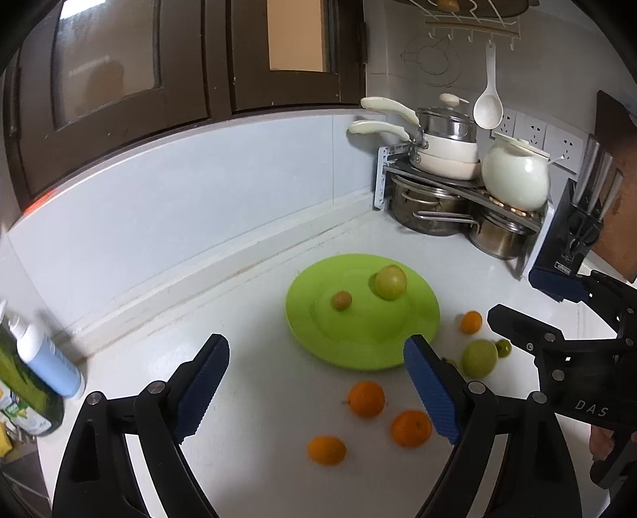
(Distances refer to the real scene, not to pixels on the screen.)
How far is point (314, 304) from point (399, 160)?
416 millimetres

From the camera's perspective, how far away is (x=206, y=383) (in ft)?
0.264

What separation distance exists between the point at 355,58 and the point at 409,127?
22.6 centimetres

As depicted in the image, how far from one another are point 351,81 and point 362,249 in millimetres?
420

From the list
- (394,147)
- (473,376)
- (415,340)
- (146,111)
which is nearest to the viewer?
(415,340)

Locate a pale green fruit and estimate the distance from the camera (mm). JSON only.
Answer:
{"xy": [480, 358], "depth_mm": 235}

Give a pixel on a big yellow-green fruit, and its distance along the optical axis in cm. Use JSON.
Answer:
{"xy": [390, 281], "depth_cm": 34.6}

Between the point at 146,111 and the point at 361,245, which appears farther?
the point at 361,245

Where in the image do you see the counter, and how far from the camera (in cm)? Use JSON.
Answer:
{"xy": [246, 279], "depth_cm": 42.0}

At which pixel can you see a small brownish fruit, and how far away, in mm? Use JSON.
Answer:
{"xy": [342, 300], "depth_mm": 344}

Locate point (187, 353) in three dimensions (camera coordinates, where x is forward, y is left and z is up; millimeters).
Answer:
(294, 183, -131)

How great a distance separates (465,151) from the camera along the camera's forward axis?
42.0 cm

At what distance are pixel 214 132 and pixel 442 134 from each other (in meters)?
0.438

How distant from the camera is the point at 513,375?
0.236 m

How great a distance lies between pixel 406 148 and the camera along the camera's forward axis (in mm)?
578

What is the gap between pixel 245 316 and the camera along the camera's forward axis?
1.158ft

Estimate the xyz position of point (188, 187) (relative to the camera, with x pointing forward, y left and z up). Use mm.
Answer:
(319, 191, 108)

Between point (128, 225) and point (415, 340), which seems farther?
point (128, 225)

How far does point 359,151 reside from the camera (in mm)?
529

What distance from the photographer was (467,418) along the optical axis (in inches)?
2.16

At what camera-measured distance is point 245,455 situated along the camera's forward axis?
0.623ft
